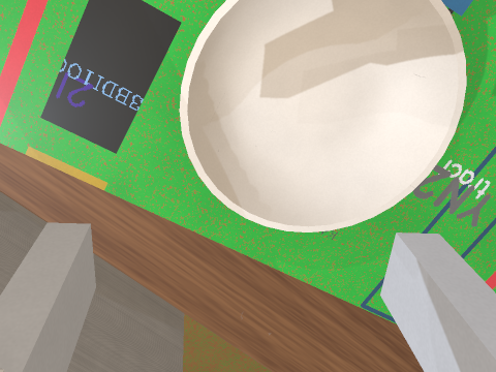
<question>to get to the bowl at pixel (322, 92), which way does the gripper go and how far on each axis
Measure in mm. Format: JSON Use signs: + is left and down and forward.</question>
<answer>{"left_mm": -41, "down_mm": -23, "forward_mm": 83}</answer>
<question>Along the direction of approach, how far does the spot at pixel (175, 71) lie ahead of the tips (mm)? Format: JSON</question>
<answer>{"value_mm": 86}</answer>
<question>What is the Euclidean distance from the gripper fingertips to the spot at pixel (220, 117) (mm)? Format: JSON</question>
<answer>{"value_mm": 79}</answer>
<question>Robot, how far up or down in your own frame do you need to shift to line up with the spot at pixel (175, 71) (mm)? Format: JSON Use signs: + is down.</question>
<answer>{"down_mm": -31}</answer>
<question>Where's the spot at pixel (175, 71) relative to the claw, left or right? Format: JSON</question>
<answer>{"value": "left"}</answer>
